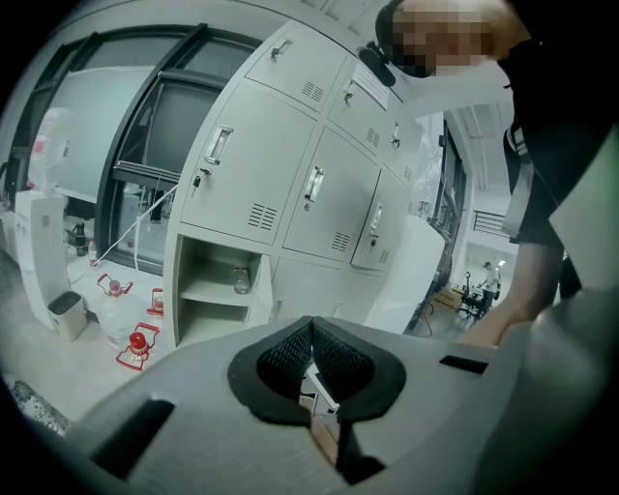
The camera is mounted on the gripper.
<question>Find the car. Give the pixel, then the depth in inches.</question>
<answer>No car in view.</answer>
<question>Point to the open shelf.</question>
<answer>(208, 294)</answer>
